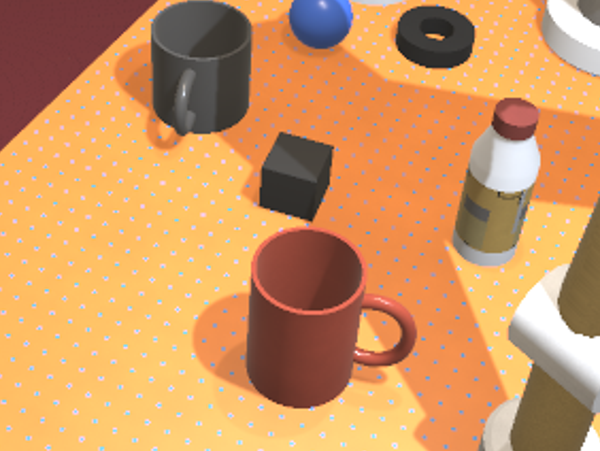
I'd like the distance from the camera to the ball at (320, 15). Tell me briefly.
Looks like 0.970 m.
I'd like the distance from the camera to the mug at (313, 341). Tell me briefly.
Looks like 0.701 m.
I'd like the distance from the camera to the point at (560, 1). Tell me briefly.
Looks like 1.029 m.
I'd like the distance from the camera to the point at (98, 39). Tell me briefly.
Looks like 2.522 m.
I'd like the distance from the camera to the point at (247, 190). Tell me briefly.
Looks like 0.884 m.
